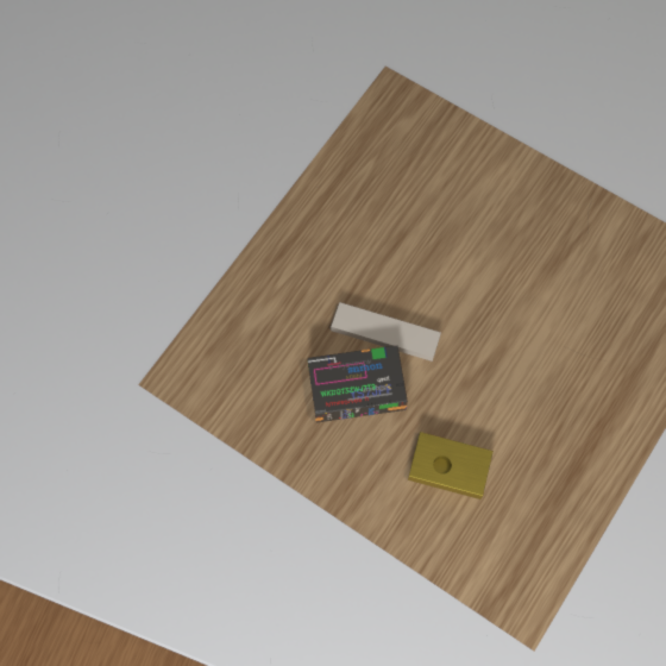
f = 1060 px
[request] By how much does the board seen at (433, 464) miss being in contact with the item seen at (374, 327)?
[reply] 0.070 metres
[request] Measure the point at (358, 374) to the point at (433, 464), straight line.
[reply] 0.100 metres
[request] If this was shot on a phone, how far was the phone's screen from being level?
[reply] 21°
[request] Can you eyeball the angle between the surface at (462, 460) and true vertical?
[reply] 90°
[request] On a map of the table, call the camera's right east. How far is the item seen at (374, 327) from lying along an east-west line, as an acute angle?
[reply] 18°
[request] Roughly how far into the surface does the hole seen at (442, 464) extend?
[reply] 0.012 metres
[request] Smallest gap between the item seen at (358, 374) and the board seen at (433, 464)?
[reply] 0.026 metres
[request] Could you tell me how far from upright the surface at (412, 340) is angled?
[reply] 90°
